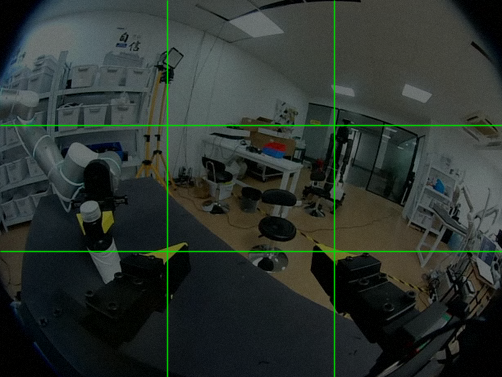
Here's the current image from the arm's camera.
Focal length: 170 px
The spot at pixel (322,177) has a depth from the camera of 2.58 metres.
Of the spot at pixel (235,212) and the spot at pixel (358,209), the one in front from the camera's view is the spot at pixel (235,212).
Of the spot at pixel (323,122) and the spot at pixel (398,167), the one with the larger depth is the spot at pixel (323,122).
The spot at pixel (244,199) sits 2.17 metres from the camera.
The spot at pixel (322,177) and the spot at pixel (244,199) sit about 1.31 metres from each other.
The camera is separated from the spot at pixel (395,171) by 3.62 metres.
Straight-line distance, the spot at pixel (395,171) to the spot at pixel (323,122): 2.73 metres.
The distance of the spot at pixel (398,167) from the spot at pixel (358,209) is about 2.43 metres.
